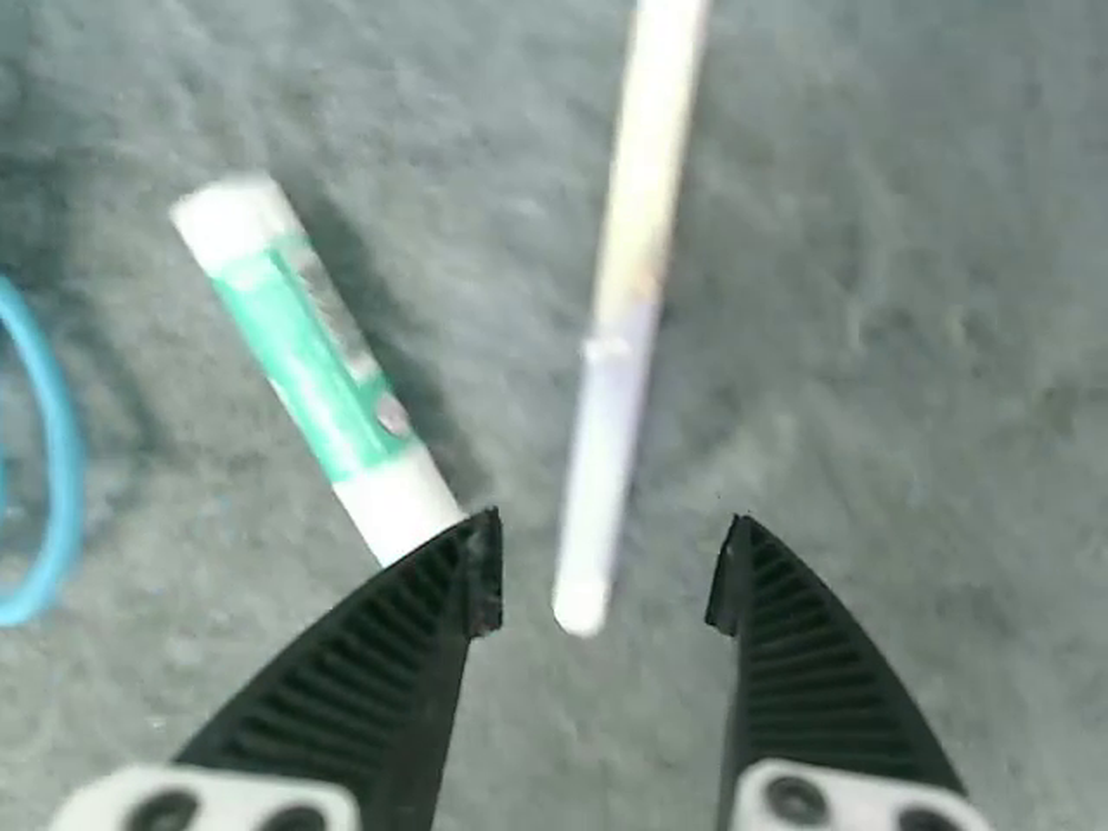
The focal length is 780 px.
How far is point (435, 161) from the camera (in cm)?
15.4
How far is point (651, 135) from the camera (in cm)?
15.2
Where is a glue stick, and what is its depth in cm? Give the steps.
Location: (321, 371)
Opposite edges: (274, 388), (361, 335)
Span in the image = √((361 − 274)² + (388 − 335)²) = 102 px
Actual span ≈ 1.9 cm
Depth = focal length × actual span ÷ span in the image = 780 × 1.9 ÷ 102 = 14.5 cm
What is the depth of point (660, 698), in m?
0.185
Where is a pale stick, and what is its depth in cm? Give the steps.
Location: (624, 295)
Opposite edges: (592, 309), (657, 320)
Span in the image = √((657 − 592)² + (320 − 309)²) = 66 px
Actual span ≈ 1.4 cm
Depth = focal length × actual span ÷ span in the image = 780 × 1.4 ÷ 66 = 16.5 cm
